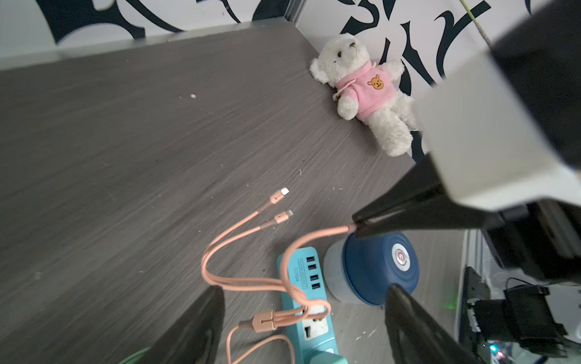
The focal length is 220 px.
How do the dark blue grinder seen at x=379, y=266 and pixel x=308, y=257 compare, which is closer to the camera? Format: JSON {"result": "dark blue grinder seen at x=379, y=266"}
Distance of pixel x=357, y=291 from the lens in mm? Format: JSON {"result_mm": 274}
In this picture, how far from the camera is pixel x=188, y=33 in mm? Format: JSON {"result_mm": 431}
